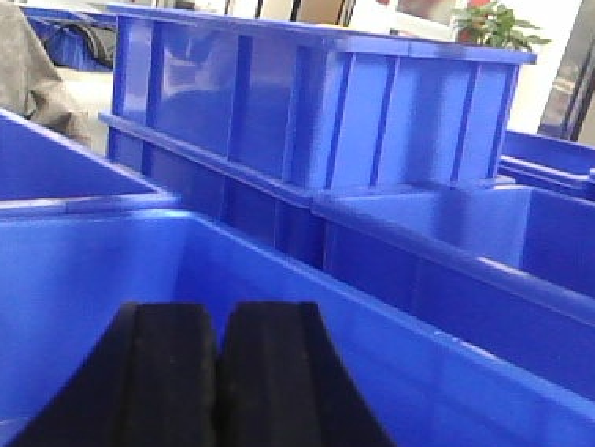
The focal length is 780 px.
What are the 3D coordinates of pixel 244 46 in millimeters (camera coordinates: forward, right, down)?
(836, -56, -193)

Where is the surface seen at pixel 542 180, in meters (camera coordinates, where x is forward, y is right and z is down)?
(1.192, 0.353, -0.066)

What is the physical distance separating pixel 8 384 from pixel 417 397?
1.036 ft

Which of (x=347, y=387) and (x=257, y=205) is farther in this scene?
(x=257, y=205)

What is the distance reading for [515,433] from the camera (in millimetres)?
443

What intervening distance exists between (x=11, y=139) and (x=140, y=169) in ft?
0.545

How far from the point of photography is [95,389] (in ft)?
0.312

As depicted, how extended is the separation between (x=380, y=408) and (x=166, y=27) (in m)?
0.609

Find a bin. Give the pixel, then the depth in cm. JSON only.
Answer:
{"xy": [252, 269], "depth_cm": 58.8}

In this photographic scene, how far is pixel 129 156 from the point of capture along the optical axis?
1005 millimetres

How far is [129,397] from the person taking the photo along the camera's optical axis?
0.094 meters

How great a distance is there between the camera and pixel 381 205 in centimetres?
81.8

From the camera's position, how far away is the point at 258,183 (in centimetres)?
81.5

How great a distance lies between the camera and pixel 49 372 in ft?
2.027

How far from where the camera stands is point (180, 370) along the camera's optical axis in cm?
9.9

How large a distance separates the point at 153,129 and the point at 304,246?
12.25 inches

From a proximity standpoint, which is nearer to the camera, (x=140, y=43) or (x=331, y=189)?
(x=331, y=189)

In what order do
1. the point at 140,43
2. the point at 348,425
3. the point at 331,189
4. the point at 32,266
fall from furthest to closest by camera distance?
the point at 140,43
the point at 331,189
the point at 32,266
the point at 348,425
